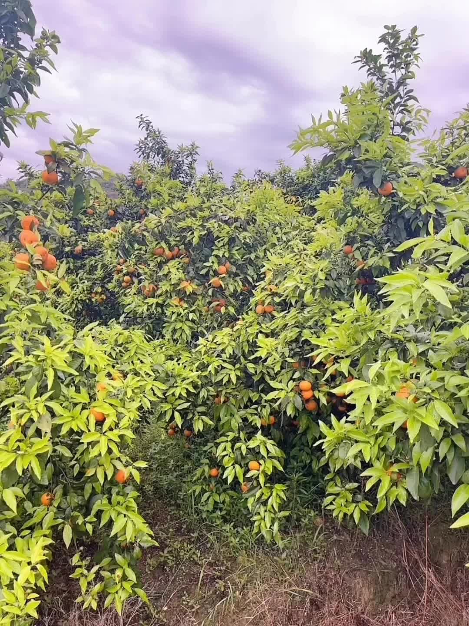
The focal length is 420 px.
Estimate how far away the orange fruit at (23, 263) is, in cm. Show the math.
Opposite edges: (22, 252), (22, 270)
Physical span ≈ 7.2 cm
Span in pixels = 270 - 252 = 18 px
Distance = focal length × physical span / span in pixels = 420 × 7.2 / 18 = 168.0 cm
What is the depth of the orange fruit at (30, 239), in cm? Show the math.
Opposite edges: (19, 238), (40, 238)
Physical span ≈ 8.2 cm
Span in pixels = 40 - 19 = 21 px
Distance = focal length × physical span / span in pixels = 420 × 8.2 / 21 = 164.0 cm
